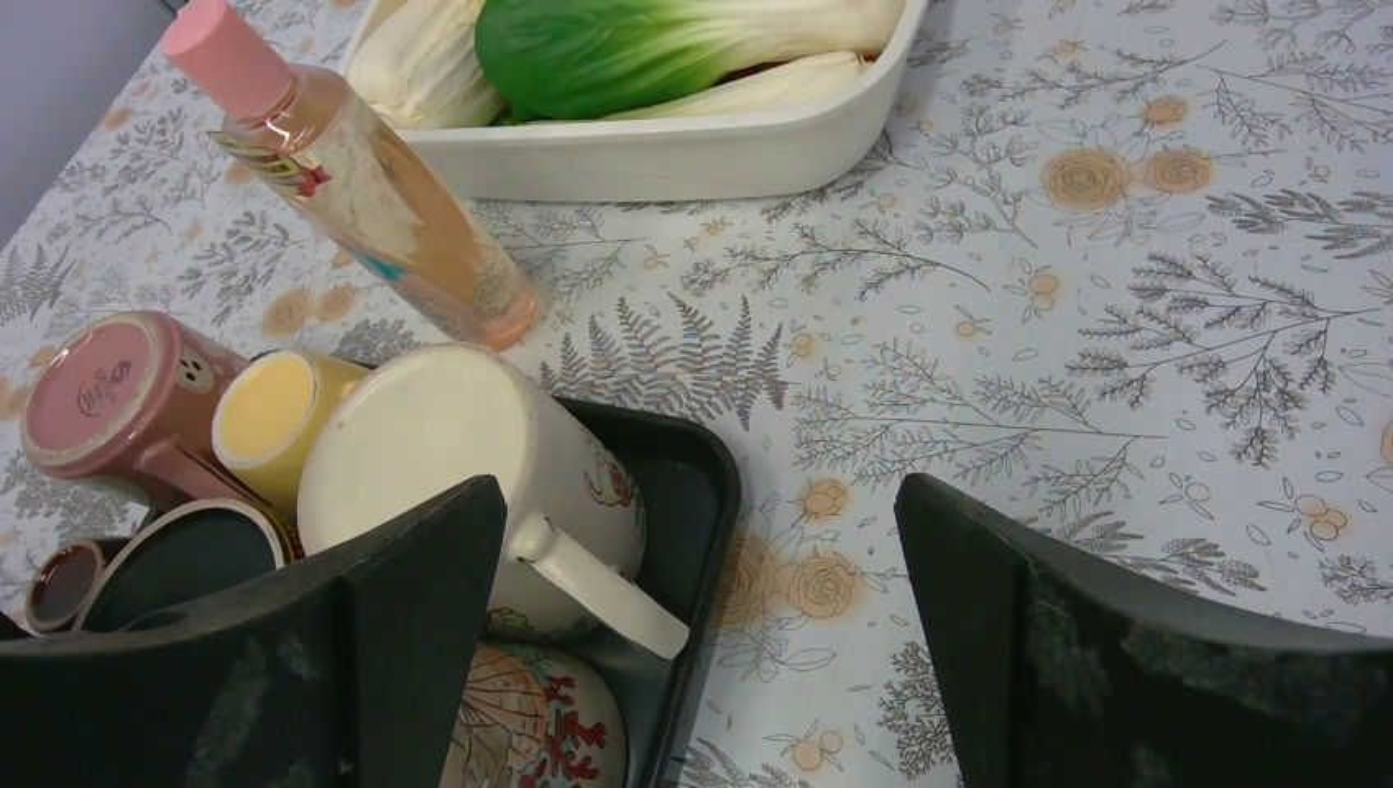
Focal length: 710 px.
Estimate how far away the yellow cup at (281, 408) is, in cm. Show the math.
Real size: about 6.1 cm
Edges: (244, 481), (311, 352)
Size in the image = sqrt((311 - 244)^2 + (481 - 352)^2) = 145 px
Distance = focal length * real size / size in the image = 710 * 6.1 / 145 = 29.9 cm
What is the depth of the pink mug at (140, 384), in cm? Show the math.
Real size: about 9.0 cm
Edges: (138, 312), (144, 502)
Size in the image = sqrt((144 - 138)^2 + (502 - 312)^2) = 190 px
Distance = focal length * real size / size in the image = 710 * 9.0 / 190 = 33.6 cm
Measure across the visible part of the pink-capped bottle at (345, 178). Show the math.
Real size: about 5.2 cm
Edges: (311, 220), (388, 128)
Size in the image = sqrt((388 - 311)^2 + (220 - 128)^2) = 120 px
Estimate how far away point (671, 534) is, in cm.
33.5
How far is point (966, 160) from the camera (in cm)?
37.9
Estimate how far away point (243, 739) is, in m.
0.067
